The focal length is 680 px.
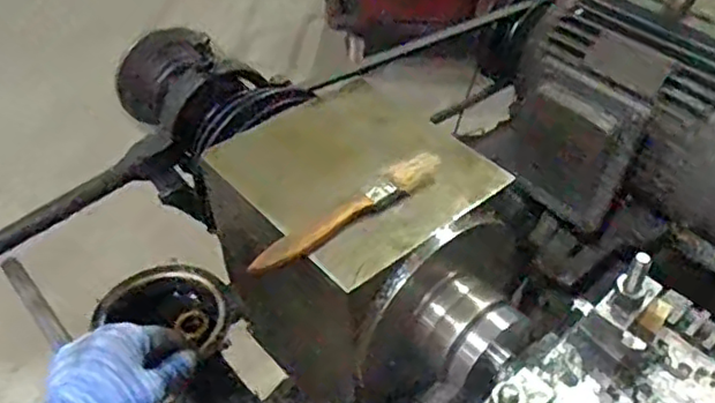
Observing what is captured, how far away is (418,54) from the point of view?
0.731 meters

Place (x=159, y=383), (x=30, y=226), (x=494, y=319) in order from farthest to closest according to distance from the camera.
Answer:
(x=30, y=226) → (x=159, y=383) → (x=494, y=319)

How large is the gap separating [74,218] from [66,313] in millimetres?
140

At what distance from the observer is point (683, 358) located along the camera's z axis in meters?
0.470

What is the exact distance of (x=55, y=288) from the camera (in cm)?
66.1

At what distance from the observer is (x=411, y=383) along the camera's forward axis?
0.530 metres

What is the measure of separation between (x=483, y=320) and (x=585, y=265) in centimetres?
30.0

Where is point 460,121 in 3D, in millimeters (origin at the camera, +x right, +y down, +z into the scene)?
(121, -93, 790)

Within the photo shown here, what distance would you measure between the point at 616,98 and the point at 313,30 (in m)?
2.000

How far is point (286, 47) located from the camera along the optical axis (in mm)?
2547

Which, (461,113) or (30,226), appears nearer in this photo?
(30,226)

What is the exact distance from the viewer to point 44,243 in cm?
60.2

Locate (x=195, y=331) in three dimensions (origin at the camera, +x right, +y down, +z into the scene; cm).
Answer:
(-16.5, 13.3, 70.9)

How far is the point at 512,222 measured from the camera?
2.294 feet

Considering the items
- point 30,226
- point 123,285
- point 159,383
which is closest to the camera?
point 159,383

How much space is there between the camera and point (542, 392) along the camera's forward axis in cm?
41.6

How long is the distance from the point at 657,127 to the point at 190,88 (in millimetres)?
433

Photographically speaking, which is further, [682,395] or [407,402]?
[407,402]

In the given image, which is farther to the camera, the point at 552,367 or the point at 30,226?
the point at 30,226

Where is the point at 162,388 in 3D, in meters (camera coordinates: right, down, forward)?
(-0.142, 0.137, 0.509)

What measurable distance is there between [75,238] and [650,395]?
493 mm

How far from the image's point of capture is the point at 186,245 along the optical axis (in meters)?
0.745

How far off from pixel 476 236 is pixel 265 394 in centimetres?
26.6
